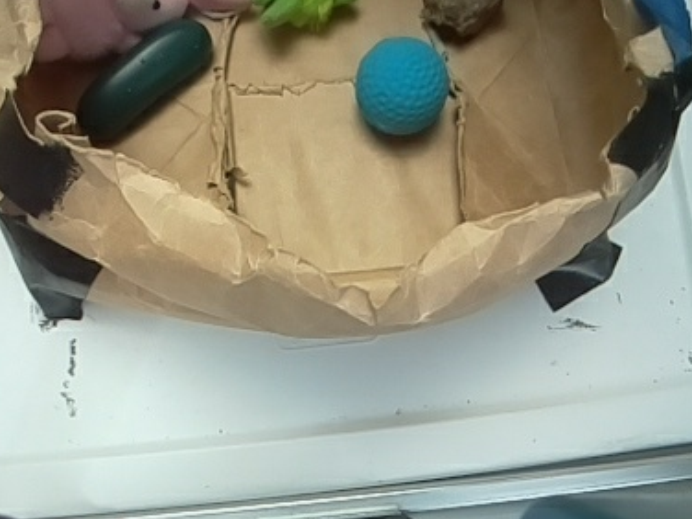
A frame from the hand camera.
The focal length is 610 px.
**Question:** how far the crumpled brown paper enclosure located at (253, 256) from the small round turquoise-blue dimpled ball located at (402, 89)
**Answer:** Around 13.0 cm, point to point.

**Question:** how far the spot at (624, 59) from the spot at (346, 177)
**Answer:** Around 12.5 cm, point to point.

**Question:** how far the spot at (650, 56) from the spot at (372, 490)
**Answer:** Around 19.4 cm, point to point.

**Question:** how far the spot at (529, 468) from the spot at (276, 219)
**Answer:** Around 16.1 cm, point to point.

**Question:** Determine the additional camera distance of the spot at (624, 59) over the crumpled brown paper enclosure located at (253, 256).
**Answer:** By about 3.5 cm.

**Question:** Camera-to-small round turquoise-blue dimpled ball located at (402, 89) range?
**Answer:** The depth is 25.9 cm.

